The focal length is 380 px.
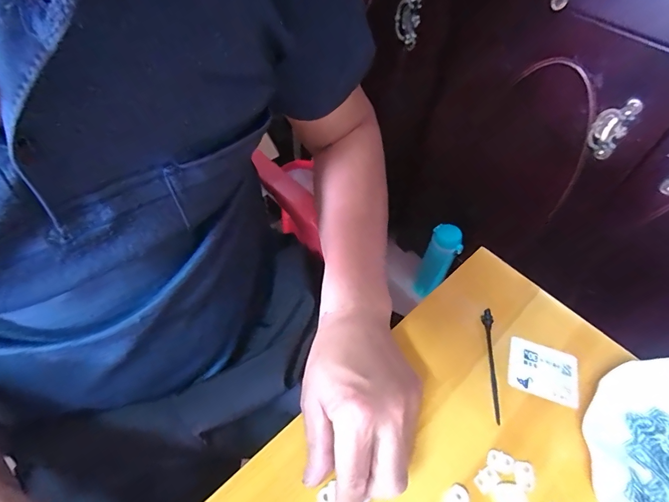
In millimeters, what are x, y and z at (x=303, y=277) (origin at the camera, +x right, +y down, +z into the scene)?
(-34, 29, 413)

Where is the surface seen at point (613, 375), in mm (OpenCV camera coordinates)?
(234, 104, 315)

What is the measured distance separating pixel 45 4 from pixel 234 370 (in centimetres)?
31.8

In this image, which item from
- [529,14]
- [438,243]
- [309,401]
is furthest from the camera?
[438,243]

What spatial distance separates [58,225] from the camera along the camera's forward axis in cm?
20.9

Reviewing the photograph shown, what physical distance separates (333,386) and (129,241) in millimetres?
167

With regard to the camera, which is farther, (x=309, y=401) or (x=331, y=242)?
(x=331, y=242)

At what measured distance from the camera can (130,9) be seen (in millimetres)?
176

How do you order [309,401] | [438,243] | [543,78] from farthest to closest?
[438,243]
[543,78]
[309,401]

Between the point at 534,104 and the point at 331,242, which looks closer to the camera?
the point at 331,242

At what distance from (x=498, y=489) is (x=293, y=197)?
34.6cm

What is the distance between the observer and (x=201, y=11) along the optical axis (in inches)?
7.63

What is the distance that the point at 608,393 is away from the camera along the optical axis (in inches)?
12.20

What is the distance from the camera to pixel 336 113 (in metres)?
0.340

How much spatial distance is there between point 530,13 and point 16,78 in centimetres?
59.0

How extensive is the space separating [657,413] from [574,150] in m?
0.404

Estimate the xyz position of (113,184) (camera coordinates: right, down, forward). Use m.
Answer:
(-0.126, -0.038, 0.215)

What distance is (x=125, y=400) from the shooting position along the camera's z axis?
34.1 centimetres

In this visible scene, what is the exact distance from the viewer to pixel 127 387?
1.095 feet

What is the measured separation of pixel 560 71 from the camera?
1.790 feet

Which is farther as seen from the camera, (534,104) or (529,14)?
(534,104)

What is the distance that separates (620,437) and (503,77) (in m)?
0.544

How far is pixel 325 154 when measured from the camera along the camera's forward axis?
0.380 m
